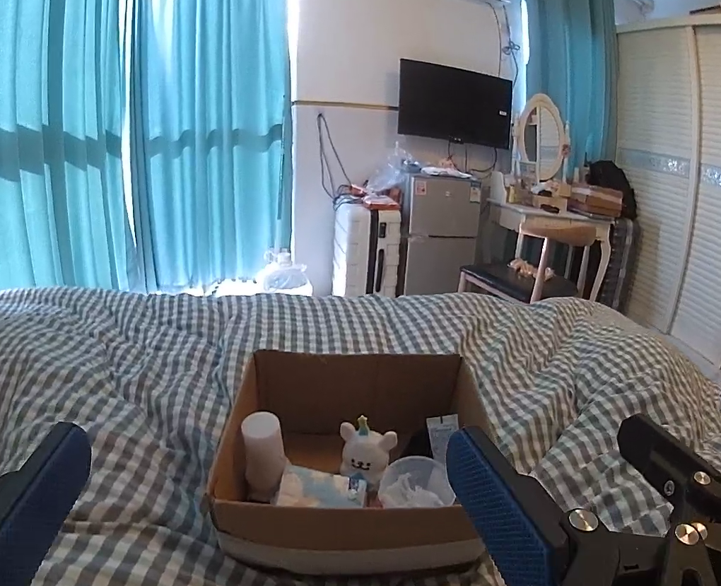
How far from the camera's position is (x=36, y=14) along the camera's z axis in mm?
899

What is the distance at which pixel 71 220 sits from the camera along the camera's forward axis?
1404 mm

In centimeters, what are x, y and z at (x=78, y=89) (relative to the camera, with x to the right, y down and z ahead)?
(-106.6, -83.2, 131.3)

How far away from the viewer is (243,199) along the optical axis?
2.399 metres

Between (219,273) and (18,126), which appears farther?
(219,273)

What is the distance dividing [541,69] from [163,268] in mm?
2703

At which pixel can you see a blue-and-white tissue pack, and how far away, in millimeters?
(320,488), 333 millimeters

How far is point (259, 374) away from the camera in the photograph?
0.424 meters

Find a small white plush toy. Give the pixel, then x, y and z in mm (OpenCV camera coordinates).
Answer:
[366,449], at (9, 141, 378)

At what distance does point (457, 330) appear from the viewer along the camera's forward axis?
26.50 inches

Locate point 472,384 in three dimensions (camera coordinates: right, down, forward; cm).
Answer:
(10.8, 8.4, 39.6)

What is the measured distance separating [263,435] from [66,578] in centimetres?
18.9

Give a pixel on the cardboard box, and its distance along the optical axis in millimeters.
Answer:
[341, 534], 269 millimeters

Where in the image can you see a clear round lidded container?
[415, 481]

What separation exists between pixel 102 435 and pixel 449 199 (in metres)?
2.057

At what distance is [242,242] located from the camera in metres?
2.477

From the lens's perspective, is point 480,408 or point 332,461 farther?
point 332,461

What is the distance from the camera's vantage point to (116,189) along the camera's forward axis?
6.474 ft

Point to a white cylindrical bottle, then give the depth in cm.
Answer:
(261,446), 33.1 cm

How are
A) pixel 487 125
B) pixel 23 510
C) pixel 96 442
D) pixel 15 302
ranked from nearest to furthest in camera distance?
pixel 23 510, pixel 96 442, pixel 15 302, pixel 487 125

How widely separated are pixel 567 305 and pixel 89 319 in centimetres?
92.3

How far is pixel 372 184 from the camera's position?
7.659 ft
